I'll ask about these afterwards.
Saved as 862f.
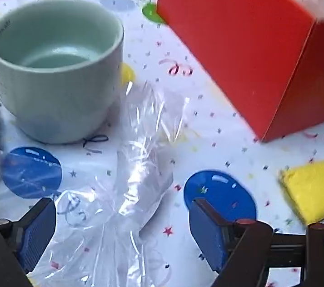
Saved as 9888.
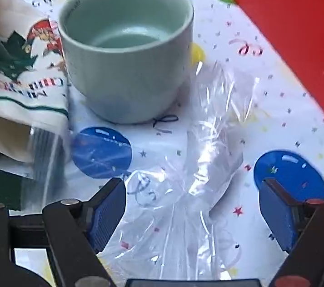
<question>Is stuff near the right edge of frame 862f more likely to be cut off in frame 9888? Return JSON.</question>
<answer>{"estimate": "yes"}</answer>
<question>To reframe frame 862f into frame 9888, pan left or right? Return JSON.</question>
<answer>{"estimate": "left"}</answer>
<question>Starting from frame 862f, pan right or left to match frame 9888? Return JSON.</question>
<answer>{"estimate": "left"}</answer>
